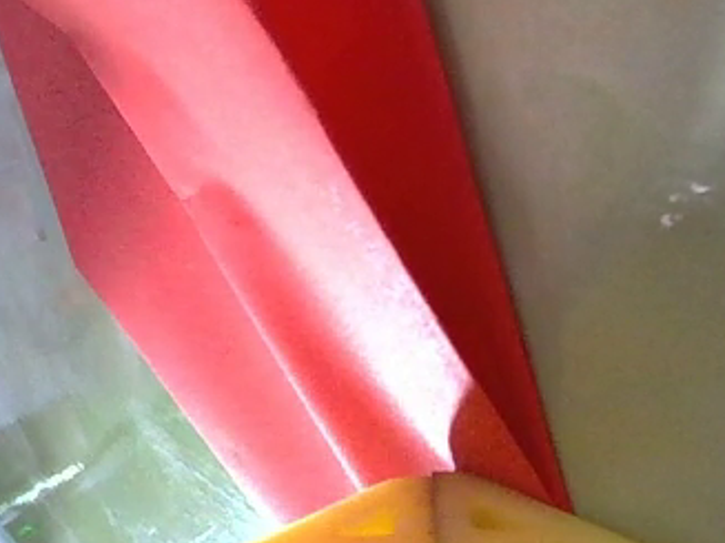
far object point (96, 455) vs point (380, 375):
point (96, 455)
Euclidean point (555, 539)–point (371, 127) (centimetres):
3.9
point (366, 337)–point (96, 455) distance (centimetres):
12.5
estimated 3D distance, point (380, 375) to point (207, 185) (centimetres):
3.1
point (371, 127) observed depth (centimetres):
7.6
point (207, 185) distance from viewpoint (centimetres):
10.3
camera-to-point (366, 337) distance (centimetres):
9.1
